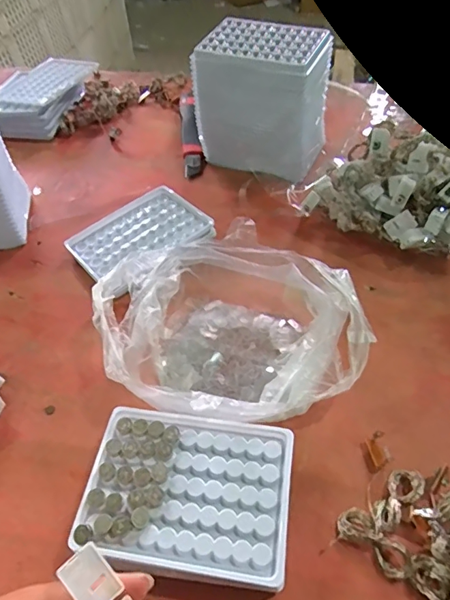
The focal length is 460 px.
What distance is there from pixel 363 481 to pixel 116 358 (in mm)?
198

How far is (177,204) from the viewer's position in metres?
0.496

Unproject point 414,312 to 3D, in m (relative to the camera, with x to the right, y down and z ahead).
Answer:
(0.172, 0.011, 0.415)

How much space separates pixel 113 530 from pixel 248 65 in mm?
429

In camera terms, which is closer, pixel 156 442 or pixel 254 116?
pixel 156 442

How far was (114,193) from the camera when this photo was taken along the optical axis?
54.9 centimetres

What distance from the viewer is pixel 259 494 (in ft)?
0.961

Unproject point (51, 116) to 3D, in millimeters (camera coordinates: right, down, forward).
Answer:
(-236, -250, 621)

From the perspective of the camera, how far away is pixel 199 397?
1.038 feet

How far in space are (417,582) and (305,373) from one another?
0.143 meters

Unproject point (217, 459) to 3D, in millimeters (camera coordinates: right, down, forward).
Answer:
(-5, 108, 308)

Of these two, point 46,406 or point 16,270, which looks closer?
point 46,406

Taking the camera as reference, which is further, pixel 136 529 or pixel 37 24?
pixel 37 24

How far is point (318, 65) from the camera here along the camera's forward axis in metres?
0.459

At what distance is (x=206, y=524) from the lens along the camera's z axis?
0.928ft

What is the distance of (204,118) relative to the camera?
0.523 metres

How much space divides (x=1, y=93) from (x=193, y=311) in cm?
48.2

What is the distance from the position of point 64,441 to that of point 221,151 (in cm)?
36.7

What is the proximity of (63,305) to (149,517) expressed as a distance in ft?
0.765

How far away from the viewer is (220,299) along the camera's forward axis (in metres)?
0.430

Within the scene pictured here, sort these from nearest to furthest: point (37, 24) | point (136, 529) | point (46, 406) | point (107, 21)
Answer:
point (136, 529)
point (46, 406)
point (37, 24)
point (107, 21)

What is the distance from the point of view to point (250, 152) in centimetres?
52.9

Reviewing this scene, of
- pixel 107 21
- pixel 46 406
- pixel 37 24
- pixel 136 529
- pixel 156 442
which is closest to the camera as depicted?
pixel 136 529
